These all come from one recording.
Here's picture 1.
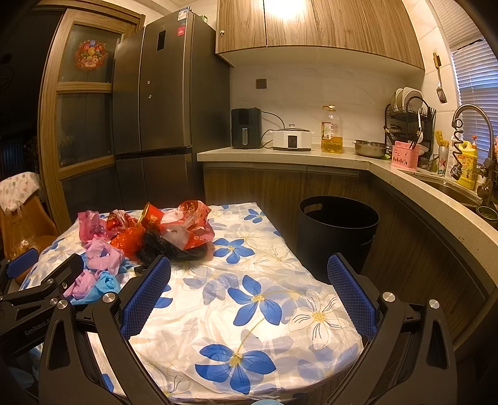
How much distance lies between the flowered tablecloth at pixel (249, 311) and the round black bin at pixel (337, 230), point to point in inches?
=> ~9.5in
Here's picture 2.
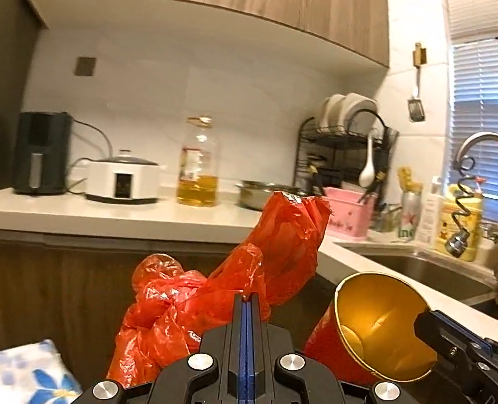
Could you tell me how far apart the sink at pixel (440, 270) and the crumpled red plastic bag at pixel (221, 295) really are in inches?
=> ~34.3in
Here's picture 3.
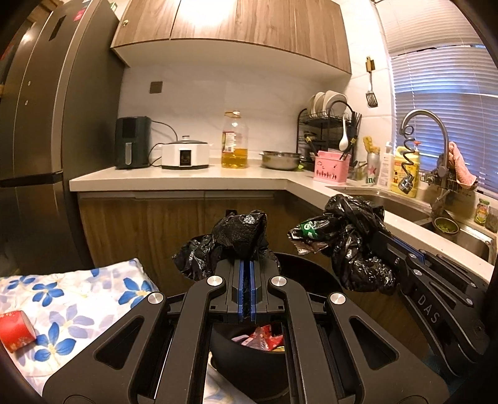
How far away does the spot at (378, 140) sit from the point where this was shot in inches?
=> ~33.8in
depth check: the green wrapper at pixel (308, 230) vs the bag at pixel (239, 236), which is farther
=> the green wrapper
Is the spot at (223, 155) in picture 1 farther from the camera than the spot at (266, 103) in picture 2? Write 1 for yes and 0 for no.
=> 0
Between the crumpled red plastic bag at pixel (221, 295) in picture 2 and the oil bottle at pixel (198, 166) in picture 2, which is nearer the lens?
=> the crumpled red plastic bag
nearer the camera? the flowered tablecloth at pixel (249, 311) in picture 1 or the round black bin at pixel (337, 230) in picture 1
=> the flowered tablecloth
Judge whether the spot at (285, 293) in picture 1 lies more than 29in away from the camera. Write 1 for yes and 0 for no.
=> 0
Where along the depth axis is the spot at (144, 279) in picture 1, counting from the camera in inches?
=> ~3.2in
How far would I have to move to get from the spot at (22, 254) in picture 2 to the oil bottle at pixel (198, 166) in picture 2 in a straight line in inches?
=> ~26.7in
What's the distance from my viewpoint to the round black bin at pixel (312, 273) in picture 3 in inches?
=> ~12.7in
